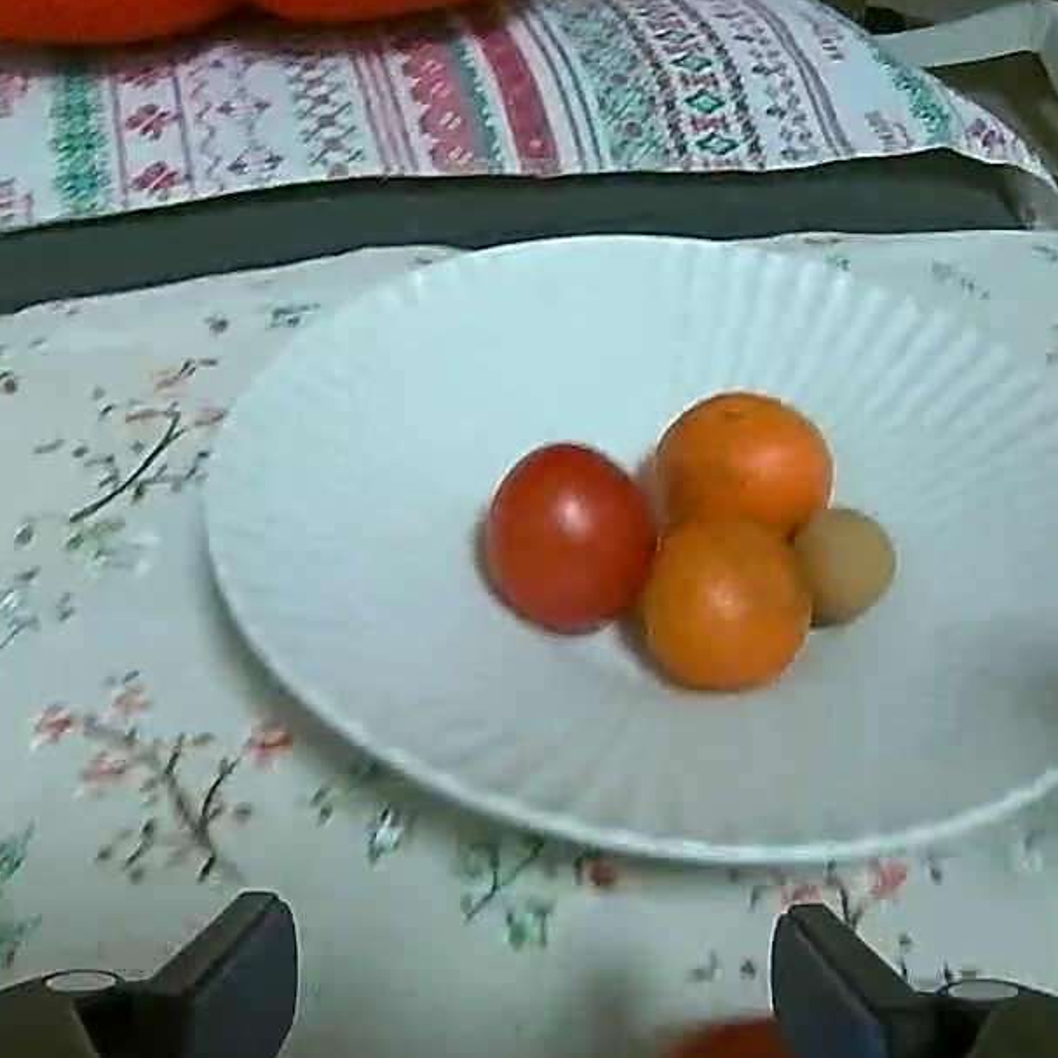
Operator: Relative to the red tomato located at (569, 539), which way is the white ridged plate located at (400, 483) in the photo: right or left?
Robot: left
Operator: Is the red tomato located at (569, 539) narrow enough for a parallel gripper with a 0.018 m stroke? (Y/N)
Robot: N
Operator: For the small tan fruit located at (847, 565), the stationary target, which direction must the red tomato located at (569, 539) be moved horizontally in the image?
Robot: right
